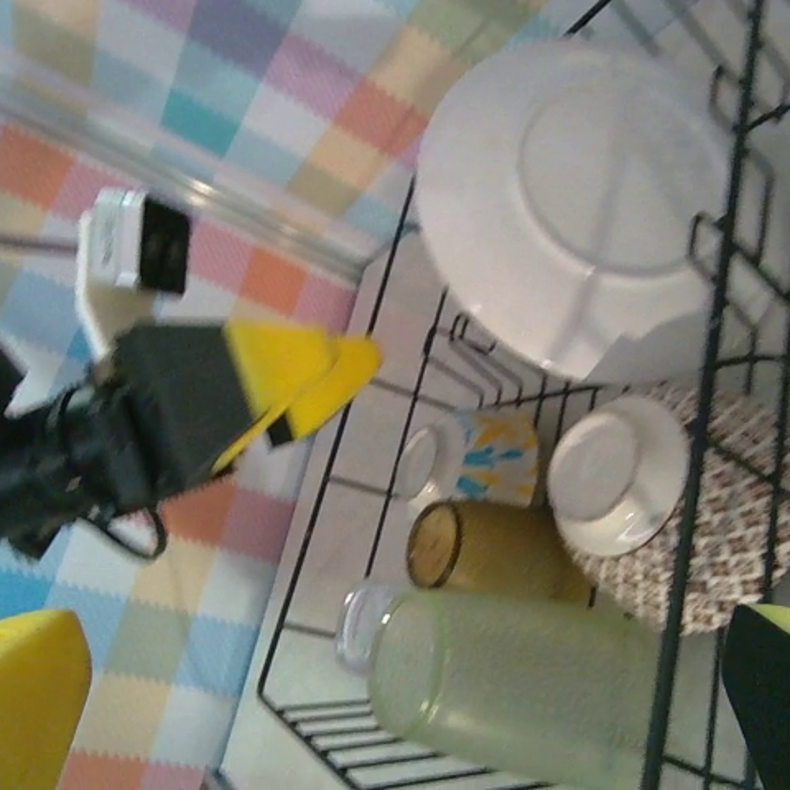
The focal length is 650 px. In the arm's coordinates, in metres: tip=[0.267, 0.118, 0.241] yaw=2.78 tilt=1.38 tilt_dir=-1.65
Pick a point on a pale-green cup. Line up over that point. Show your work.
Pale-green cup: pixel (519, 675)
Where the gripper would land: right of the image
Error right in the image ≈ -0.109 m
Error up in the image ≈ 0.057 m
Image right, in the arm's axes = (cos(yaw), sin(yaw)) = (cos(2.78), sin(2.78)) = (-0.935, 0.354)
Image up, in the arm's axes = (-sin(yaw), cos(yaw)) = (-0.354, -0.935)
Move = error right × image right + error up × image up = -0.109 × (-0.935, 0.354) + 0.057 × (-0.354, -0.935) = (0.082, -0.092) m
New position = tip + move = (0.267, 0.118) + (0.082, -0.092) = (0.349, 0.026) m
Distance to move = √(0.082² + (-0.092)²) = 0.123 m
Already lined up (within 0.02 m)? 0.123 ≥ 0.02, so no
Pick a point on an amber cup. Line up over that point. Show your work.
Amber cup: pixel (489, 552)
Where the gripper would land: right of the image
Error right in the image ≈ -0.137 m
Error up in the image ≈ 0.131 m
Image right, in the arm's axes = (cos(yaw), sin(yaw)) = (cos(2.78), sin(2.78)) = (-0.935, 0.354)
Image up, in the arm's axes = (-sin(yaw), cos(yaw)) = (-0.354, -0.935)
Move = error right × image right + error up × image up = -0.137 × (-0.935, 0.354) + 0.131 × (-0.354, -0.935) = (0.082, -0.171) m
New position = tip + move = (0.267, 0.118) + (0.082, -0.171) = (0.349, -0.053) m
Distance to move = √(0.082² + (-0.171)²) = 0.190 m
Already lined up (within 0.02 m)? 0.190 ≥ 0.02, so no
